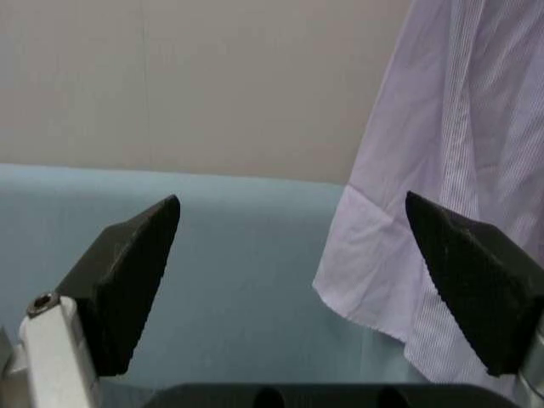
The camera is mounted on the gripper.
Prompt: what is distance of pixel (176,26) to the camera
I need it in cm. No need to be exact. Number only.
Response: 66

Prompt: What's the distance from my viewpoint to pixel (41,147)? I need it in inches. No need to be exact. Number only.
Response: 31

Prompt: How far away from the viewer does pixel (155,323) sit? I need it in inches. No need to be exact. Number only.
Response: 25

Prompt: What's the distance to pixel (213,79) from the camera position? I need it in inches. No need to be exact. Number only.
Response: 26

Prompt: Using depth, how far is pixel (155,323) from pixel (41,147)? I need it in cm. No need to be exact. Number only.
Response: 52

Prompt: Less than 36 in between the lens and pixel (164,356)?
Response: Yep

